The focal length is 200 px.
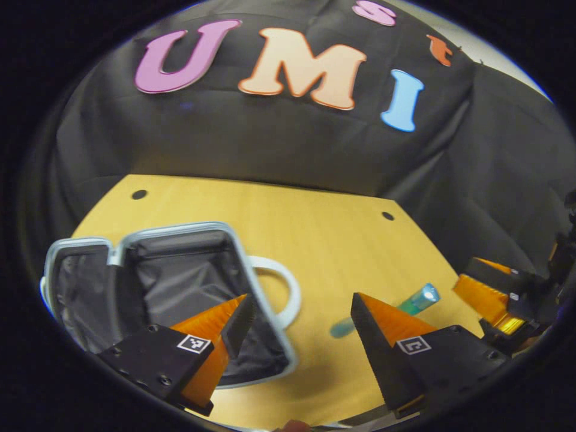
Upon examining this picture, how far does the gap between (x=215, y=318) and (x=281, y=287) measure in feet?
0.803

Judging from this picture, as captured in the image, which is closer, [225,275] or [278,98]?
[225,275]

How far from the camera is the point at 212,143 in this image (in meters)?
0.501

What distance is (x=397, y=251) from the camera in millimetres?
471

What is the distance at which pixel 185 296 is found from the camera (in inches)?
10.19

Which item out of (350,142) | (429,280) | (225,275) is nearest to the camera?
(225,275)

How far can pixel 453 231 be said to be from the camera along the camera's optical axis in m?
0.528

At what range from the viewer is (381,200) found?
73.1 centimetres

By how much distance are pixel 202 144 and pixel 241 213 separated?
273mm

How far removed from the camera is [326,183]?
654 mm

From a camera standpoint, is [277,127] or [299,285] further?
[277,127]

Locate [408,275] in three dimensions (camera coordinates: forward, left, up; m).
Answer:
(0.398, -0.304, -0.173)

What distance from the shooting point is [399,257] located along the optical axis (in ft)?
1.476

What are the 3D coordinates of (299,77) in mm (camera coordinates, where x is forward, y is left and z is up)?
(391, -20, 428)

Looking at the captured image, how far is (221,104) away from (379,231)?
0.624 m

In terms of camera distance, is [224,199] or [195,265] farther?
[224,199]

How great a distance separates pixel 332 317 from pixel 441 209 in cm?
68.6

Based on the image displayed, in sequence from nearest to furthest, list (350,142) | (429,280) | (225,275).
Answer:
(225,275), (429,280), (350,142)

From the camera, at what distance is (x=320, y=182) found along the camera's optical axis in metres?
0.647

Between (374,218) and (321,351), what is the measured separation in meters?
0.499

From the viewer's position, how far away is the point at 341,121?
50.1 centimetres

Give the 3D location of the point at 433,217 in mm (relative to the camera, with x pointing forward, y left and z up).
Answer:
(644, -613, -3)

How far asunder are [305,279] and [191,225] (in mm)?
239
